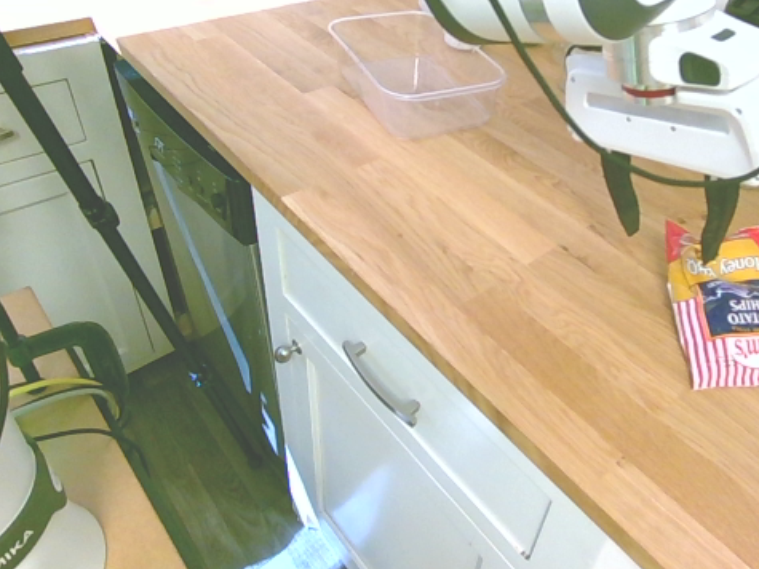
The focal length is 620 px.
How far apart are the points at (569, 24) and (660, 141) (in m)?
0.170
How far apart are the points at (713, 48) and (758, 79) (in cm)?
4.2
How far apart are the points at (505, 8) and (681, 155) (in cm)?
19.5
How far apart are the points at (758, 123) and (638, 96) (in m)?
0.094
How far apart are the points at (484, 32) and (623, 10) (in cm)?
11.0
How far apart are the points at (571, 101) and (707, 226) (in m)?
0.162
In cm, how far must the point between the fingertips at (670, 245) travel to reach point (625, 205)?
5.5
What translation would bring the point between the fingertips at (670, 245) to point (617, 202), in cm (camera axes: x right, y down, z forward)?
-4.5, -4.0, 1.5
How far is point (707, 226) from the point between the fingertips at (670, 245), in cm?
6.4
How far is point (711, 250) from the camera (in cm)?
52.5
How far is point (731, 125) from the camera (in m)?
0.449
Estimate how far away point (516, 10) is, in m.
0.400
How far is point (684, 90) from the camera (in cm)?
45.4
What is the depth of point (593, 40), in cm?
39.2
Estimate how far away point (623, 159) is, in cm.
56.7
